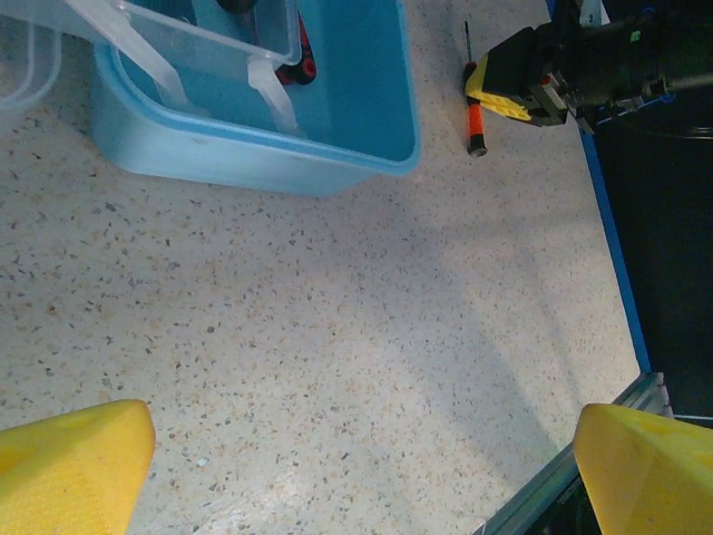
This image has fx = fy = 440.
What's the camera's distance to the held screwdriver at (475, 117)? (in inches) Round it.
16 in
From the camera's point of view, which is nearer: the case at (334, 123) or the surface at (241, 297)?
The surface at (241, 297)
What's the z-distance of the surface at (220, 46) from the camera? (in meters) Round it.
0.14 m
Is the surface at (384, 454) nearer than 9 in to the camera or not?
Nope
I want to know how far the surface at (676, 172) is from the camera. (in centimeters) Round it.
56 cm
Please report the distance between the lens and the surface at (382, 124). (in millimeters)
249 mm
